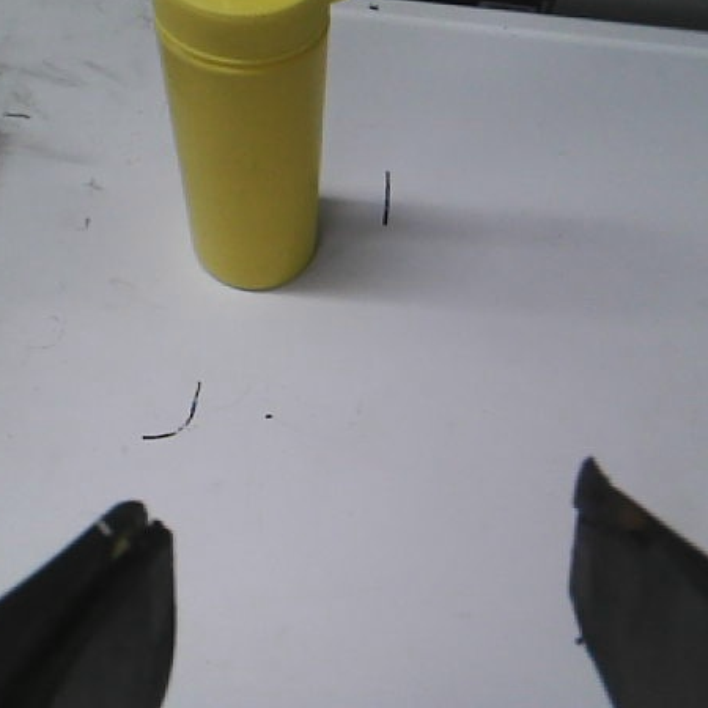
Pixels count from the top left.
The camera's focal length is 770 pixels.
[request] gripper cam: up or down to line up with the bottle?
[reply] Up.
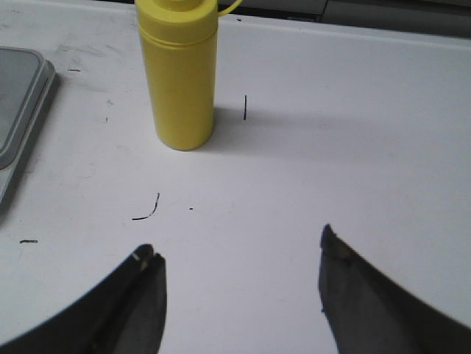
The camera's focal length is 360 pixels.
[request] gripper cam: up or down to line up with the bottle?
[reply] Up.
